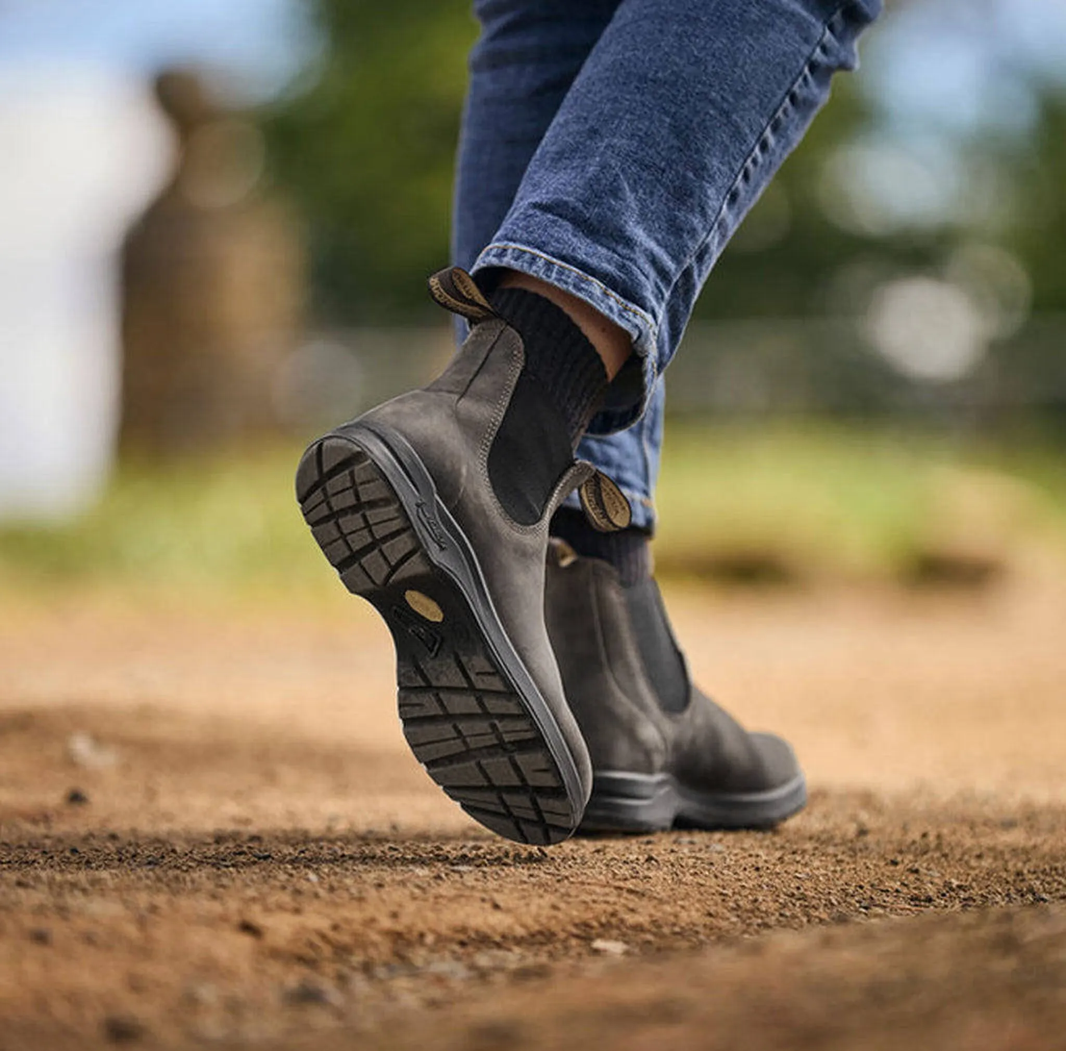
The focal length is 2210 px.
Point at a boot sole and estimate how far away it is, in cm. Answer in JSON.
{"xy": [440, 635], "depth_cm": 124.3}
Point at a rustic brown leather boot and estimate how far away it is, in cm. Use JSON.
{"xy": [467, 573], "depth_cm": 123.6}
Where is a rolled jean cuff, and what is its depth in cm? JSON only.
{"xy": [607, 304], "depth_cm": 122.0}
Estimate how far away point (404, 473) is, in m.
1.221
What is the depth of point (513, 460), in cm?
127.2
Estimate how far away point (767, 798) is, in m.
1.503
